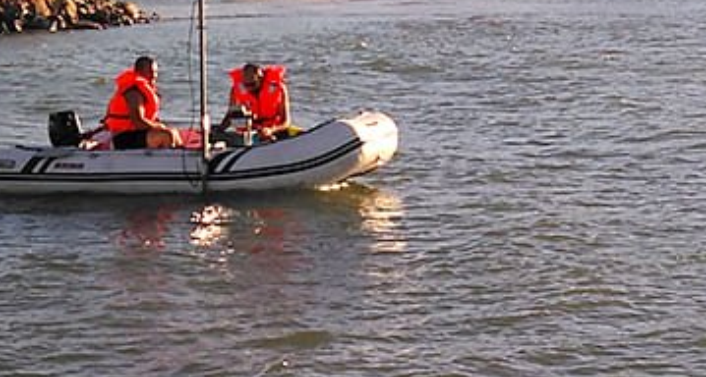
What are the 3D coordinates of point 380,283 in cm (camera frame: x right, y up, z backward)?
(21, -74, -1358)

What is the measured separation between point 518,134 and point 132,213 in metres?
7.18

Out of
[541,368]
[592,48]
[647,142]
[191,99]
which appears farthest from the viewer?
[592,48]

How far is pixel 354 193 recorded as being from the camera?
58.4 feet

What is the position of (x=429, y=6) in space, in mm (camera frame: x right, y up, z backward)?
(2274, 5393, -51592)

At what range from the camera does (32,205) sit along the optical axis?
1745cm

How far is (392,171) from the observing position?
63.6 feet

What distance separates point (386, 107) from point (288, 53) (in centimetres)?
1011

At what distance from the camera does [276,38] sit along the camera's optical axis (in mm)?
40291

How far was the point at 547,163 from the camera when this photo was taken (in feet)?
65.2

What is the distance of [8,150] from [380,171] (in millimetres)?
4074

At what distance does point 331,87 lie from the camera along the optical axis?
29.5 meters

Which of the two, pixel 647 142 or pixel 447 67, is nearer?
pixel 647 142

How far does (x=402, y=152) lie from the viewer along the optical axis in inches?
829

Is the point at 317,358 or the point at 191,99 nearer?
the point at 317,358

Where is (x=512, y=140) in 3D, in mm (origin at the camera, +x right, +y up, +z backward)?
(2017, 610, -22059)

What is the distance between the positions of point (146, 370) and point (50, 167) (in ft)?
22.3

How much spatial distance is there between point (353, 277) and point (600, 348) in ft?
9.56

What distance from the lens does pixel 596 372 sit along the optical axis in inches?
428

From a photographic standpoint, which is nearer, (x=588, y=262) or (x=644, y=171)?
(x=588, y=262)

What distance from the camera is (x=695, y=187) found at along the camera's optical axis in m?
18.0

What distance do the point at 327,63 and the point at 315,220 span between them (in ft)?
57.3

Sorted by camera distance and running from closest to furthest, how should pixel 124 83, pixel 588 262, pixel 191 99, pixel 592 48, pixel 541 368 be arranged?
pixel 541 368 → pixel 588 262 → pixel 124 83 → pixel 191 99 → pixel 592 48
